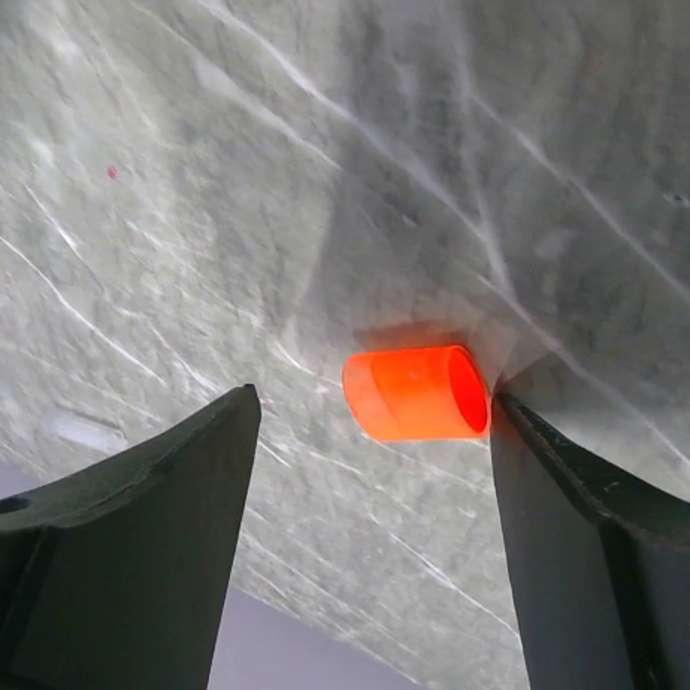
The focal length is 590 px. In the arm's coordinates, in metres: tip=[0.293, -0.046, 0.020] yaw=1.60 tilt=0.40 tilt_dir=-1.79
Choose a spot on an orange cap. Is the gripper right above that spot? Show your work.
Orange cap: at (408, 395)
Spot straight below the gripper: (375, 404)
Error right in the picture ≈ 0.009 m
Error up in the picture ≈ 0.010 m
Picture right, in the arm's axes = (cos(yaw), sin(yaw)) = (cos(1.60), sin(1.60)) = (-0.029, 1.000)
Picture up, in the arm's axes = (-sin(yaw), cos(yaw)) = (-1.000, -0.029)
Move = error right × picture right + error up × picture up = 0.009 × (-0.029, 1.000) + 0.010 × (-1.000, -0.029) = (-0.010, 0.009) m
Goal = tip + move = (0.293, -0.046) + (-0.010, 0.009) = (0.283, -0.037) m
Distance to move = √((-0.010)² + 0.009²) = 0.013 m
Lined up (within 0.02 m)? 0.013 < 0.02, so yes
